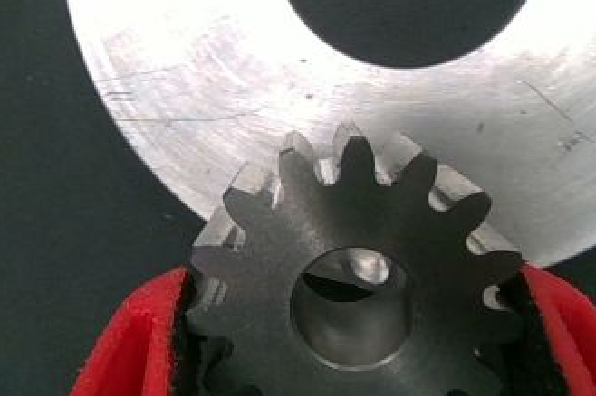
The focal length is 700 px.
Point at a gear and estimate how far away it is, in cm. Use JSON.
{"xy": [352, 268], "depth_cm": 10.4}
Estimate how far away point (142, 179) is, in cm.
15.0
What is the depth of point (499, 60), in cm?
13.2
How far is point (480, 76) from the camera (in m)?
0.133
